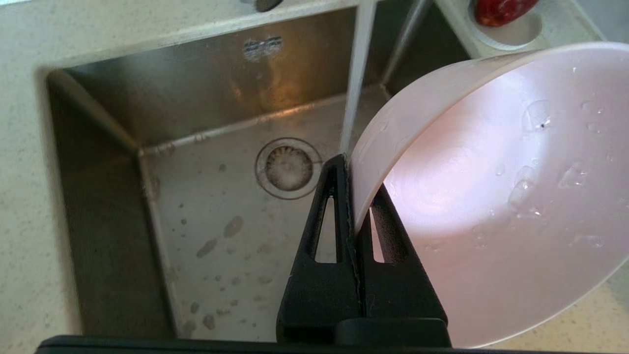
Is pixel [240, 189] more in the foreground than pixel [91, 186]? Answer yes or no. No.
what is distance of pixel [111, 36] to the camera
Use centimeters. Leave out the unit. 35.7
What's the camera depth reading for pixel [135, 142] in centimeters? Leave out the unit. 51.8
